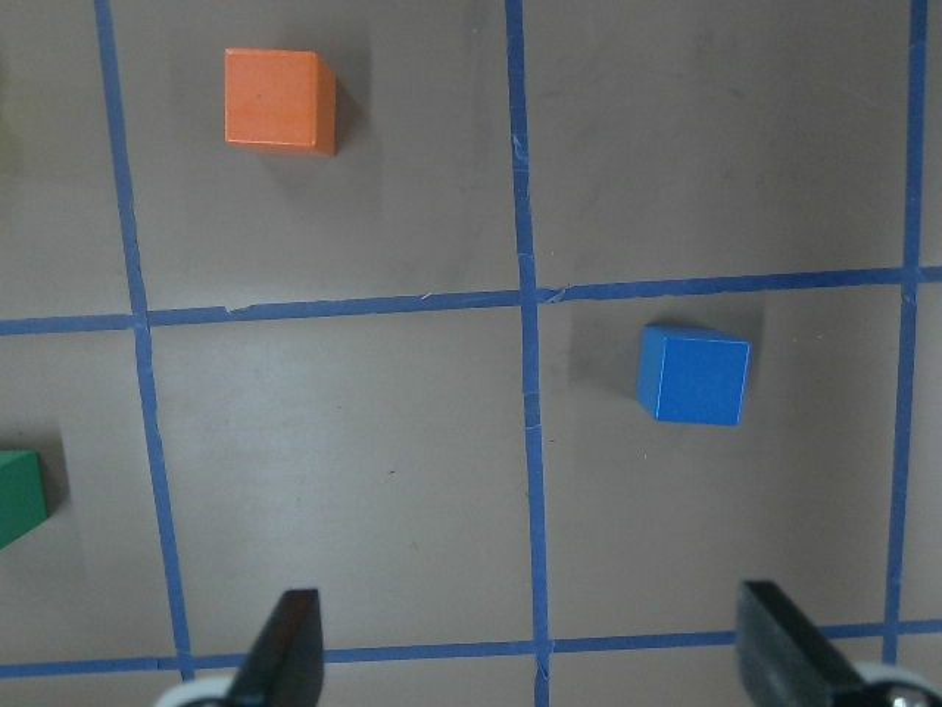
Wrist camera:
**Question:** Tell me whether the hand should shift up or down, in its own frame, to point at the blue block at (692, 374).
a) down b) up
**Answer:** b

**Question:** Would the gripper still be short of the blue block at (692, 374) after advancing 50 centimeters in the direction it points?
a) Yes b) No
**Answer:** b

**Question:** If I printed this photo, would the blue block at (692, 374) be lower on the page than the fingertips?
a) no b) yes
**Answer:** a

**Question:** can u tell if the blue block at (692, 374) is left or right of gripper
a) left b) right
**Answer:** b

